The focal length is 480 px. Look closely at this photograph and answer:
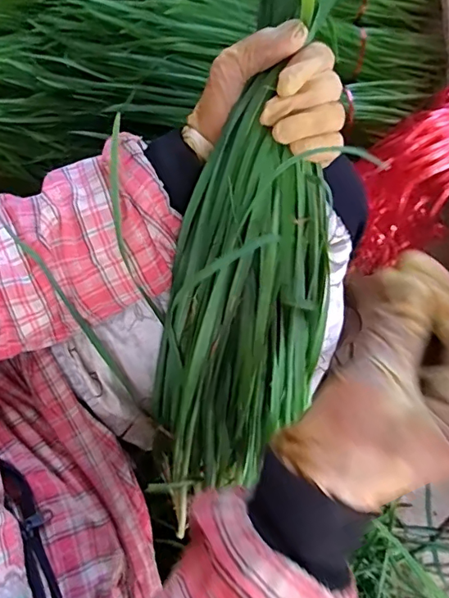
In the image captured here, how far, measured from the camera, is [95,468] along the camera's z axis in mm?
356

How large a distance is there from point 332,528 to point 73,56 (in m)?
0.567

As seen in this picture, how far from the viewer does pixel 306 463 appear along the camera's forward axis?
22.5cm

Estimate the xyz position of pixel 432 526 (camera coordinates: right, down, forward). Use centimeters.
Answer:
(30.4, 33.6, 76.2)

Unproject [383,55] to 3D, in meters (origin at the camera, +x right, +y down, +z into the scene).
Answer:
(0.201, -0.314, 0.628)

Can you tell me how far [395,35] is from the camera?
25.20 inches

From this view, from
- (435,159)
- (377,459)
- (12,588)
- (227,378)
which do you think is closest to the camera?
(377,459)

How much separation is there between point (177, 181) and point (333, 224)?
0.115 meters

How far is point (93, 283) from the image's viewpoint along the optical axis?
12.39 inches

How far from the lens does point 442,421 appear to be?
212mm

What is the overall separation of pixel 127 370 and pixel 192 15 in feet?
1.430

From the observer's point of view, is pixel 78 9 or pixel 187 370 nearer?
pixel 187 370

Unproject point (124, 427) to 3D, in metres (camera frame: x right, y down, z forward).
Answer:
(-0.082, 0.102, 0.384)

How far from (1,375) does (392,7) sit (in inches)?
25.86

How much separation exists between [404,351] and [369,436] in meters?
0.040

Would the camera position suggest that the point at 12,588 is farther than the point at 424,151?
No

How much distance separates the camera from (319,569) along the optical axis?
0.726 feet

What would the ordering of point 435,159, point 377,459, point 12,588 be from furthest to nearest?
point 435,159
point 12,588
point 377,459

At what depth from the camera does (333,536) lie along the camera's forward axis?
0.726 ft

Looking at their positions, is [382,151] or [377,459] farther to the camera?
[382,151]

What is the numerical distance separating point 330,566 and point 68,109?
538 millimetres

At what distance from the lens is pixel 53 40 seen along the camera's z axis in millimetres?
564

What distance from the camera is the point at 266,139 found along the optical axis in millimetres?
286
